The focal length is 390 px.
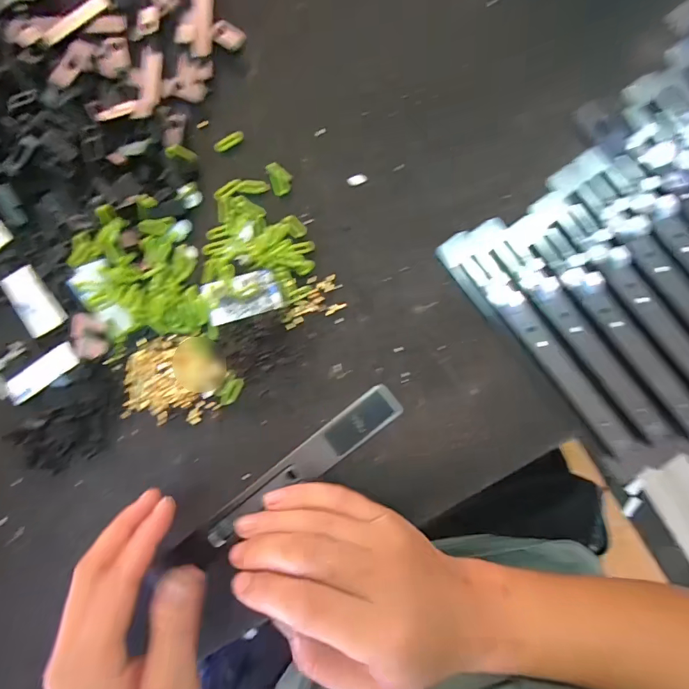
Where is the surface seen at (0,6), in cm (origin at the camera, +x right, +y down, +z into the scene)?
(-27.1, -26.7, 31.0)

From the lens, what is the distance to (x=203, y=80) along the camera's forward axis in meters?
0.310

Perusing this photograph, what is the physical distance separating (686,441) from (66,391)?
0.442m

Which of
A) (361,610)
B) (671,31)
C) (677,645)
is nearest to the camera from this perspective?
(361,610)

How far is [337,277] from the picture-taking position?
29.7 cm

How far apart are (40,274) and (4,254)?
0.118ft

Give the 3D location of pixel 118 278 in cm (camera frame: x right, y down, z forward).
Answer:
(-16.5, -4.8, 28.6)

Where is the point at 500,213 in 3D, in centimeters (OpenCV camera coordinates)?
(11.7, -9.9, 29.4)

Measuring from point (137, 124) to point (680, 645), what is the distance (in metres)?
0.508

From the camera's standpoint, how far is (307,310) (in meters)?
0.295

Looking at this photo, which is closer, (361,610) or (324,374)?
(361,610)

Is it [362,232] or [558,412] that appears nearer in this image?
[558,412]

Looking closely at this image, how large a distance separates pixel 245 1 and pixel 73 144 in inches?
6.79

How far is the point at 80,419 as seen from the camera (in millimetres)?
290

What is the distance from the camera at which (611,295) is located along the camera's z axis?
0.270m

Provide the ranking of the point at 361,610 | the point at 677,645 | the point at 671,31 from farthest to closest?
the point at 671,31 > the point at 677,645 > the point at 361,610

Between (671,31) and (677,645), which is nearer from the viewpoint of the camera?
(677,645)

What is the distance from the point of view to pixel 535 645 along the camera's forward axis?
0.233 m

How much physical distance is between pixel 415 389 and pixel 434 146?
0.602ft

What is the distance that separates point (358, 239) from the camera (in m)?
0.300

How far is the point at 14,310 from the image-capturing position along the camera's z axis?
11.63 inches

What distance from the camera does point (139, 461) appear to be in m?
0.295

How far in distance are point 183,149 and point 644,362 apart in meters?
0.370
